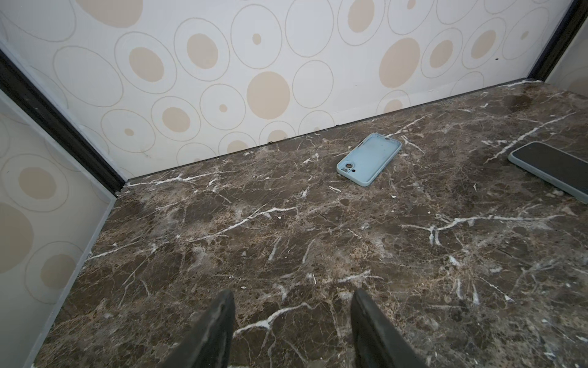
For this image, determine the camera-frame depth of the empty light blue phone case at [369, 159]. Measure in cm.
Approx. 43.7 cm
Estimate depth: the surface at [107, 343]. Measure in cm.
Approx. 27.7 cm
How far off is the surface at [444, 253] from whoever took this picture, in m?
Approx. 0.289 m
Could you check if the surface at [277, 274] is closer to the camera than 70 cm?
Yes
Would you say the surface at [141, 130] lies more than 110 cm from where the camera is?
No
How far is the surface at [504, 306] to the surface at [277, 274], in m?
Approx. 0.279 m
